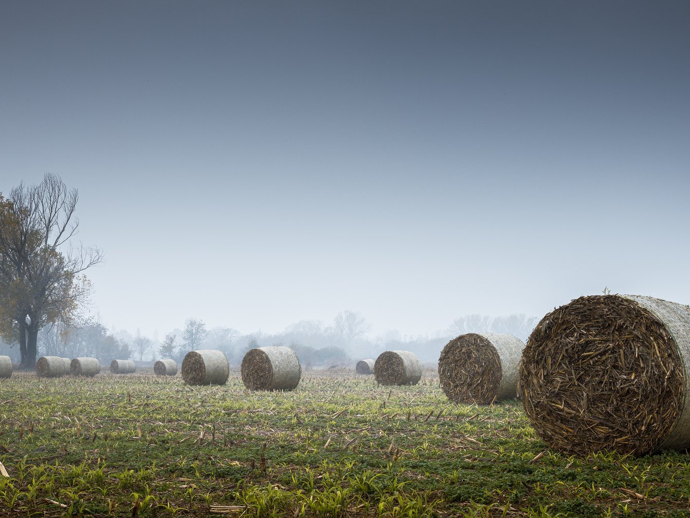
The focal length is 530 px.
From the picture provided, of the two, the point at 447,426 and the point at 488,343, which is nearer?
the point at 447,426

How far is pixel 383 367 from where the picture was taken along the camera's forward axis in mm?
22207

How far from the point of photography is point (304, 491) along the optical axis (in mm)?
5521

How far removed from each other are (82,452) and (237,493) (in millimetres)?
3215

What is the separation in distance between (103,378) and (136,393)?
12.5 metres

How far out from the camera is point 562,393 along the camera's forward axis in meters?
7.93

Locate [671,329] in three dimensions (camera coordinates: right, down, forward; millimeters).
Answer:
(4347, 939, 7010)

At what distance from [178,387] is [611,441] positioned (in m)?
15.6

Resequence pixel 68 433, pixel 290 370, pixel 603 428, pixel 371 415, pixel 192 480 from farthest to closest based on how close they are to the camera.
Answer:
pixel 290 370, pixel 371 415, pixel 68 433, pixel 603 428, pixel 192 480

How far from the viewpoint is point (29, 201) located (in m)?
37.5

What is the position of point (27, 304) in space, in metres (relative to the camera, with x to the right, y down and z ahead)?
(-22.07, 3.16, 36.43)

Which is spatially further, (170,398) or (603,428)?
(170,398)

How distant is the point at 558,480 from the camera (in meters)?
5.84

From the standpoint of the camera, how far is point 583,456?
23.8ft

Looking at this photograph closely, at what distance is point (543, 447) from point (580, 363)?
1.36 meters

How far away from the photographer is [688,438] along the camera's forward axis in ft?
23.0

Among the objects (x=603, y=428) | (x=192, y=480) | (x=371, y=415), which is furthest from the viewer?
(x=371, y=415)

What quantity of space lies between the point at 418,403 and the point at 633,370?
7.36 meters

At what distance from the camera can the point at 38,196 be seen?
124 feet

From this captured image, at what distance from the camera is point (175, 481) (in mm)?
5895

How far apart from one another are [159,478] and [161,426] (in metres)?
3.80

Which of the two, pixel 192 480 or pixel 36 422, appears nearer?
pixel 192 480

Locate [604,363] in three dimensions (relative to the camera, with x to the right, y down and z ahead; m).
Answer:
(3.75, 1.51, 7.60)
